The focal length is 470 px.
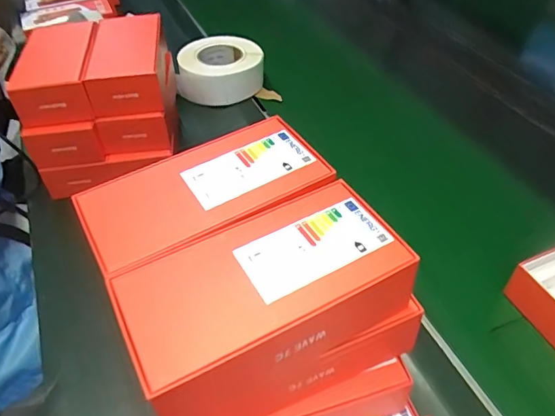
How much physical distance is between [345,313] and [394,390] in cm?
9.1

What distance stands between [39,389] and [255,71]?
0.618 meters

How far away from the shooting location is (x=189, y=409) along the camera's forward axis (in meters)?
0.322

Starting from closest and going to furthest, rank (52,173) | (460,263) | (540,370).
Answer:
(540,370), (52,173), (460,263)

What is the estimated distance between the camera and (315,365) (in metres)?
0.327

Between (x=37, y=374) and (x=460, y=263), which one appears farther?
(x=460, y=263)

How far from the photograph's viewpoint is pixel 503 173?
120.9cm

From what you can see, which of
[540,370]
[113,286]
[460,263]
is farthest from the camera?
[460,263]

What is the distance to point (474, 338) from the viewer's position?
534mm

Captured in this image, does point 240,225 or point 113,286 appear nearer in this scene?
point 113,286

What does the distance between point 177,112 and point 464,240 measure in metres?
0.794

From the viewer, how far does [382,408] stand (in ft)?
1.239

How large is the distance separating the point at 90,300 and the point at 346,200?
1.260ft

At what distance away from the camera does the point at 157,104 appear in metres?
0.614

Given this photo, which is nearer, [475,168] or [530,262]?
[530,262]

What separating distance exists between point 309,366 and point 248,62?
0.632 meters

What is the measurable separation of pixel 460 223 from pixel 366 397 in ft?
3.094

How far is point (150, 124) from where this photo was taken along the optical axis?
63.7cm

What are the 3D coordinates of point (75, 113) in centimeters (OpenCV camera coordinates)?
(-25.2, -11.9, 59.5)

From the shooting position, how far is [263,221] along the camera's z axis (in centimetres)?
33.5

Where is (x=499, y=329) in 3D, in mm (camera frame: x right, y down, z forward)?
(247, 135, 523)

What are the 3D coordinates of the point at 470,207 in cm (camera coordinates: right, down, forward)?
(50.1, -0.1, 122.7)

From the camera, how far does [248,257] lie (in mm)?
311
